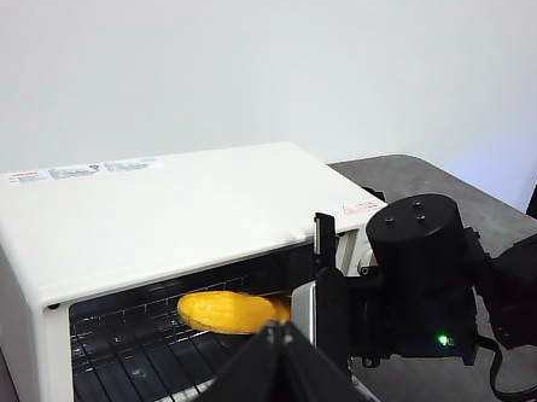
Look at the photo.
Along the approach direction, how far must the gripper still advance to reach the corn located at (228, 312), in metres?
0.299 m
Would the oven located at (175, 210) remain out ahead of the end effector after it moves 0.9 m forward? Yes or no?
no
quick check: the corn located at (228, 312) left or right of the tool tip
left
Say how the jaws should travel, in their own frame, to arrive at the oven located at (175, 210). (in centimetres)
9.4 cm to the left; 8.5 cm down; 35.8 cm forward
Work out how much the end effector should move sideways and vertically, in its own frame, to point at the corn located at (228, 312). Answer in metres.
0.043 m to the left; 0.154 m down
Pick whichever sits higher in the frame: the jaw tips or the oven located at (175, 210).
the oven located at (175, 210)
